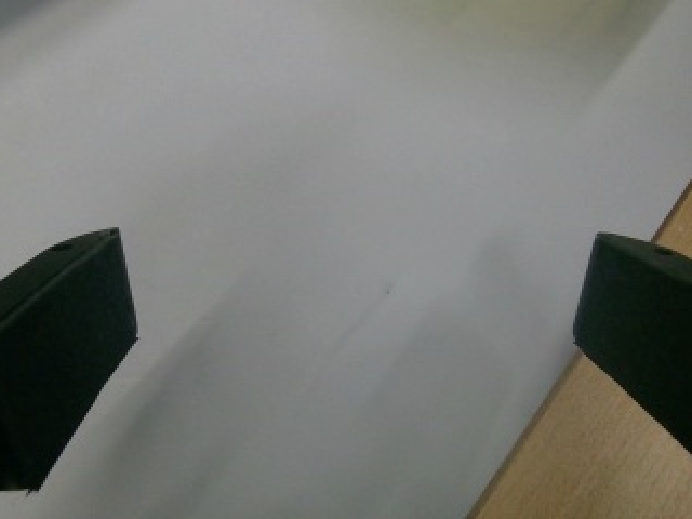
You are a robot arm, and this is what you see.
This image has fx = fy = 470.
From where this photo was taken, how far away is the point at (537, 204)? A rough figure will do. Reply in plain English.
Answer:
The point at (537, 204) lies at roughly 14 cm from the camera.
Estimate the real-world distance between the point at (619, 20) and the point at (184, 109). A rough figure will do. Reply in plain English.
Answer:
In the real scene, the point at (619, 20) and the point at (184, 109) are separated by 15 cm, point to point.
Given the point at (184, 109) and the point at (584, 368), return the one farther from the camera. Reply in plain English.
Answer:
Of the pair the point at (184, 109) and the point at (584, 368), the one farther out is the point at (184, 109).
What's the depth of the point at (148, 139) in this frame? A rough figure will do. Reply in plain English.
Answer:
From the viewpoint of this photo, the point at (148, 139) is 14 cm away.
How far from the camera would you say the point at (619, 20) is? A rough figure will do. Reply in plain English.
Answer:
The image puts the point at (619, 20) at a depth of 17 cm.
